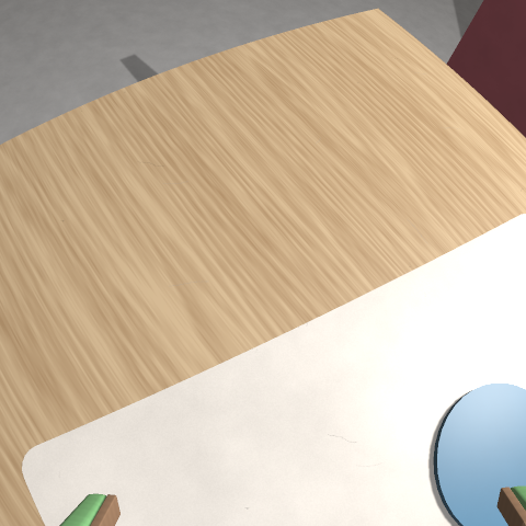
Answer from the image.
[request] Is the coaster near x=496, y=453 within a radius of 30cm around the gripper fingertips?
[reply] Yes.
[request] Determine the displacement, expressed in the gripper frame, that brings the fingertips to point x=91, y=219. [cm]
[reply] Left 11.7cm, up 5.7cm, forward 16.3cm.
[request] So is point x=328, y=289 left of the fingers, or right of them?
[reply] Right.
